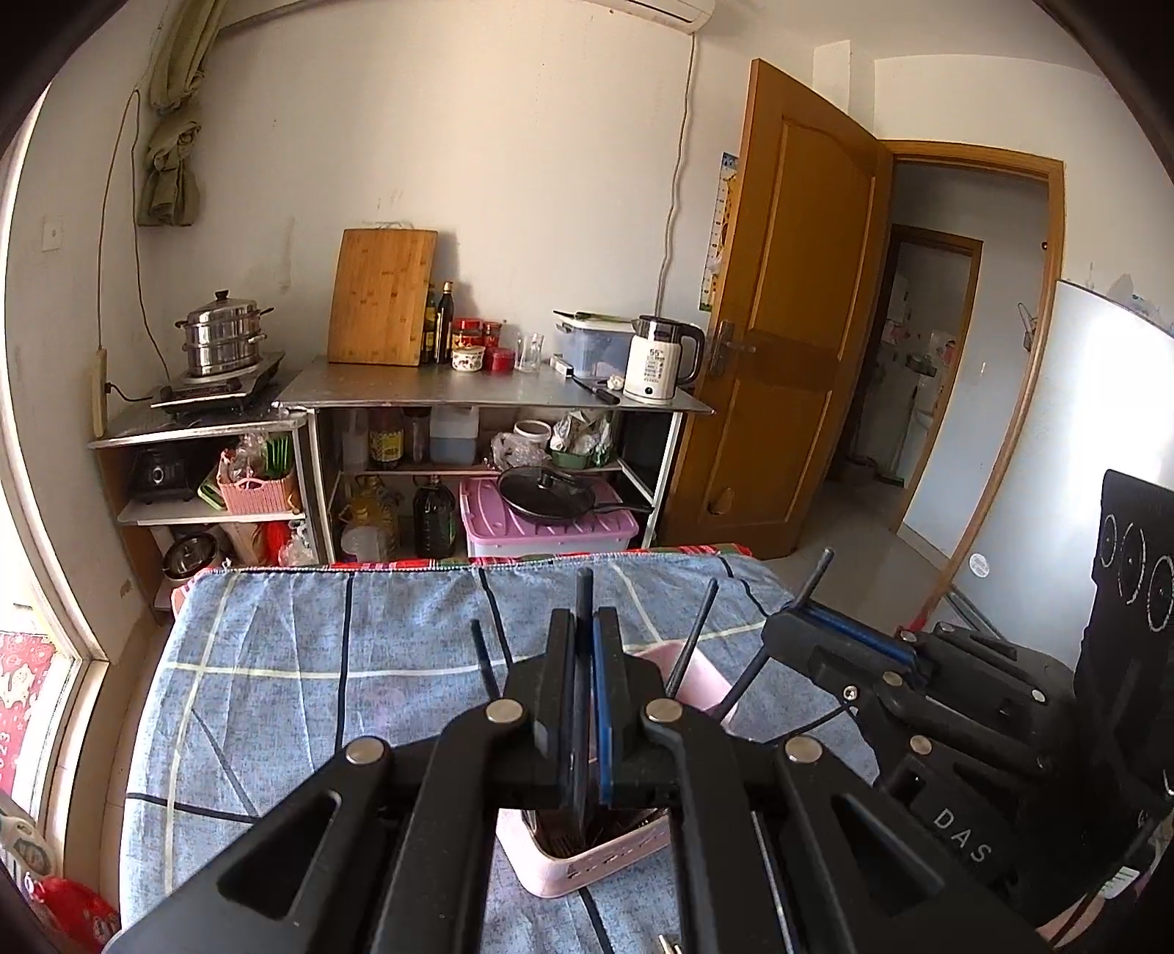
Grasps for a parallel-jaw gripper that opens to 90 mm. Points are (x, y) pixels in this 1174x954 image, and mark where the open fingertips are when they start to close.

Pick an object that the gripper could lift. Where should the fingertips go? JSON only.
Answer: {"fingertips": [[672, 633], [710, 649]]}

